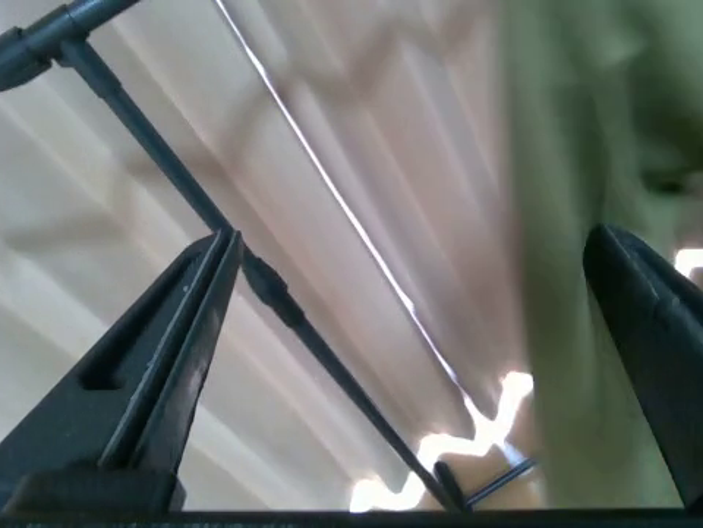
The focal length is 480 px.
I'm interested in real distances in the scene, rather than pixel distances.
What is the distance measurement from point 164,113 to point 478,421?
884mm

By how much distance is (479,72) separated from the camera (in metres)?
0.666

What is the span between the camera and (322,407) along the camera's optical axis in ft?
2.902

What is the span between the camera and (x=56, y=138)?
1.779 feet

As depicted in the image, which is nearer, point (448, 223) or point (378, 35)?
point (378, 35)

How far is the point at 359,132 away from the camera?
2.145 feet

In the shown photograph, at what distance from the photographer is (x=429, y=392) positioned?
96.1cm

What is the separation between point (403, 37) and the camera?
60.9 centimetres

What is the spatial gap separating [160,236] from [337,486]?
0.695m

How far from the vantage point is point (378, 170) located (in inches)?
27.22

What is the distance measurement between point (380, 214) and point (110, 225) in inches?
14.30

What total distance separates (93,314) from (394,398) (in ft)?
1.809

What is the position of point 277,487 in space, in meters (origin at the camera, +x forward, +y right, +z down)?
(0.970, -0.147, 0.450)

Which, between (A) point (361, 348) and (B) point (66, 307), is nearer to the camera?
(B) point (66, 307)

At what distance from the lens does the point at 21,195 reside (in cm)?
56.1

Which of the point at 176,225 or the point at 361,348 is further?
the point at 361,348

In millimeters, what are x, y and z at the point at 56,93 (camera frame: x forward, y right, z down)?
(522, -312, -182)

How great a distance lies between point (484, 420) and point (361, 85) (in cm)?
78.7

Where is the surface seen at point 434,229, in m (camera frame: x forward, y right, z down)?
(0.775, 0.137, -0.057)

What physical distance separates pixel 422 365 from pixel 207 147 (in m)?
0.563

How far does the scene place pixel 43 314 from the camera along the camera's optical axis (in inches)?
25.01
